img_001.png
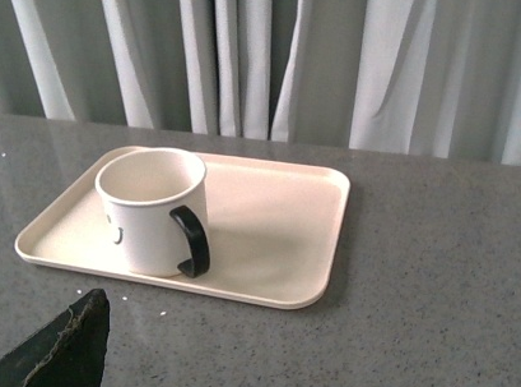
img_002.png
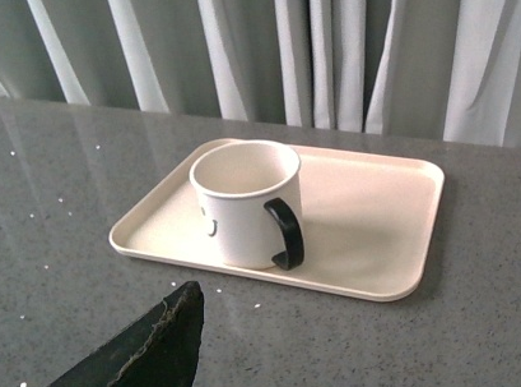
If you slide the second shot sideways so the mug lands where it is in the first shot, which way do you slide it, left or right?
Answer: Left.
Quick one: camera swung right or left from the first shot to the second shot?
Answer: Left.
